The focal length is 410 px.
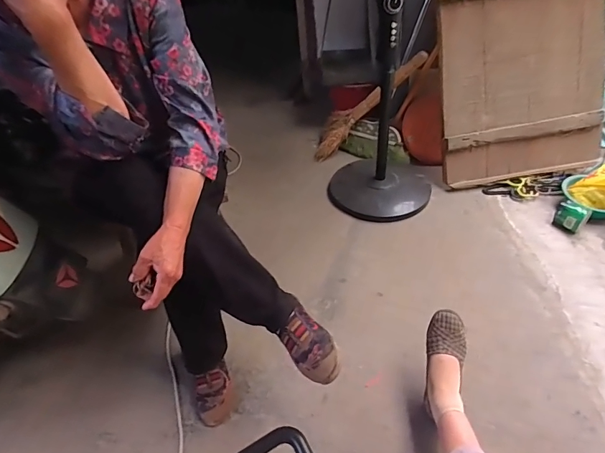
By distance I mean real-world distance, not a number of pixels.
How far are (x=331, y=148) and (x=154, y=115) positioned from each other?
105.1 centimetres

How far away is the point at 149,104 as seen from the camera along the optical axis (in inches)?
30.33

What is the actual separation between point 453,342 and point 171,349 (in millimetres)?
712

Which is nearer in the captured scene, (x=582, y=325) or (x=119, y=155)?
(x=119, y=155)

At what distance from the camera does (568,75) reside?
1427 millimetres

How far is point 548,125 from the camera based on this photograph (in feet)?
4.84

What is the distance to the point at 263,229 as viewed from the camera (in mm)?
1457

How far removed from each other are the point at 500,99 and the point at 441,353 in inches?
39.42

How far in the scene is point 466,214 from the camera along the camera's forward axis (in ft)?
4.48

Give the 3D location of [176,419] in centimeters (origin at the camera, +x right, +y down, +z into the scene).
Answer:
(-30.0, 46.0, 96.5)

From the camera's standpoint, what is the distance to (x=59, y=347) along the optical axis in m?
1.06

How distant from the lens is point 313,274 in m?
1.26

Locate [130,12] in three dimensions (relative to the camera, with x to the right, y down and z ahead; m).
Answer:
(-0.289, -0.361, 0.685)

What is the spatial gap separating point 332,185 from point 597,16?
1.07 meters

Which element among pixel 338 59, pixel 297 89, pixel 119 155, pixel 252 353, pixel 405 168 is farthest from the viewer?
pixel 297 89

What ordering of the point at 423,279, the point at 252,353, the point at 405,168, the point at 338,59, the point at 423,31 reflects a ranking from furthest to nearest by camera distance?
the point at 338,59 → the point at 405,168 → the point at 423,31 → the point at 423,279 → the point at 252,353

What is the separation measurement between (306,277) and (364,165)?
0.58 m

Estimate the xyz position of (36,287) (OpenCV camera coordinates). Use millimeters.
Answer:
(-607, 140, 929)

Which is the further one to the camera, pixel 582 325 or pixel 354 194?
pixel 354 194

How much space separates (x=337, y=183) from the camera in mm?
1569

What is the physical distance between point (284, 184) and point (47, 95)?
108.0 cm

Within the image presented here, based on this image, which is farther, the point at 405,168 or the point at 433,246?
the point at 405,168

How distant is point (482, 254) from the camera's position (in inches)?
47.58
